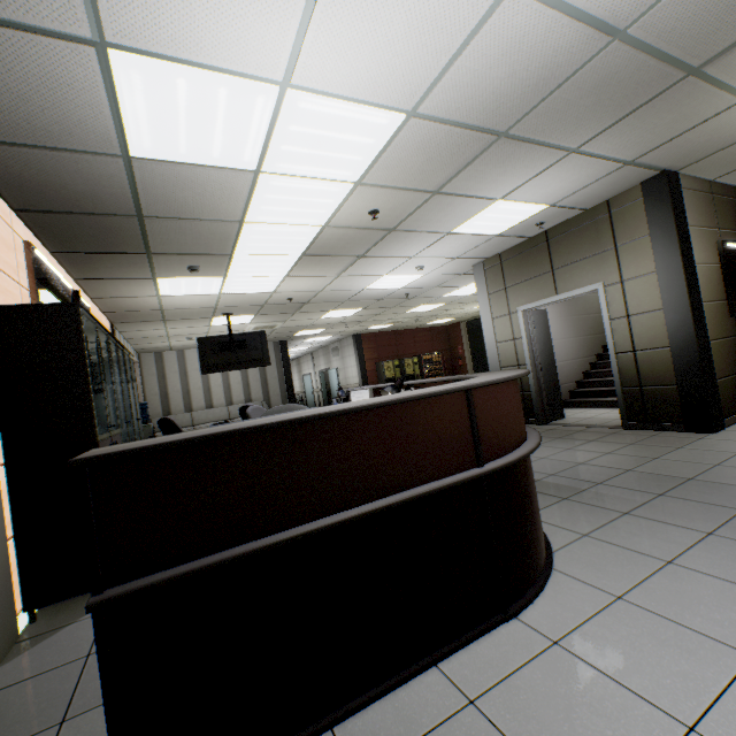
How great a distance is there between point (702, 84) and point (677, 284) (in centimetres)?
230

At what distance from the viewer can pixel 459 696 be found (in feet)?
4.81

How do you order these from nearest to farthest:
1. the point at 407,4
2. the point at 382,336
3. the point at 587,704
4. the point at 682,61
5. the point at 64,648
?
1. the point at 587,704
2. the point at 407,4
3. the point at 64,648
4. the point at 682,61
5. the point at 382,336

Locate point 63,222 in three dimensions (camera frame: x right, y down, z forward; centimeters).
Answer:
(-300, -144, 363)

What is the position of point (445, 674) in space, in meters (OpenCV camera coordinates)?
(0.33, 1.32, 1.58)

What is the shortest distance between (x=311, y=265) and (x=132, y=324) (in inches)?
191

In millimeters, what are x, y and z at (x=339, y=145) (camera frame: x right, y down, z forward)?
(-238, -1881, 3111)

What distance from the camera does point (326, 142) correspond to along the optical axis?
3041 millimetres

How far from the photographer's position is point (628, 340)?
17.1 feet

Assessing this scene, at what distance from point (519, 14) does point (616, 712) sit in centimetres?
342

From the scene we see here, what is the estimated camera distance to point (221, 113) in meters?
2.56

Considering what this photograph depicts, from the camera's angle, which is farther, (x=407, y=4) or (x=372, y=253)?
(x=372, y=253)

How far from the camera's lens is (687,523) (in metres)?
2.50

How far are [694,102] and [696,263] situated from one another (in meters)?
2.21

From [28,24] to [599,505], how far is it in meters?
4.70

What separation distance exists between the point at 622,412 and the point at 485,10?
16.9ft

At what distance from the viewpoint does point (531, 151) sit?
12.0 feet

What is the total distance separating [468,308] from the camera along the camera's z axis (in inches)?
537

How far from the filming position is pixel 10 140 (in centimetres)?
252

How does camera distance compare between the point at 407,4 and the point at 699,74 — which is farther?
the point at 699,74

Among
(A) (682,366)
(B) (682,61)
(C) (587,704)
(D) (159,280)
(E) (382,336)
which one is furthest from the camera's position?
(E) (382,336)

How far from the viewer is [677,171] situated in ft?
15.3

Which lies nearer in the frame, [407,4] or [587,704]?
[587,704]
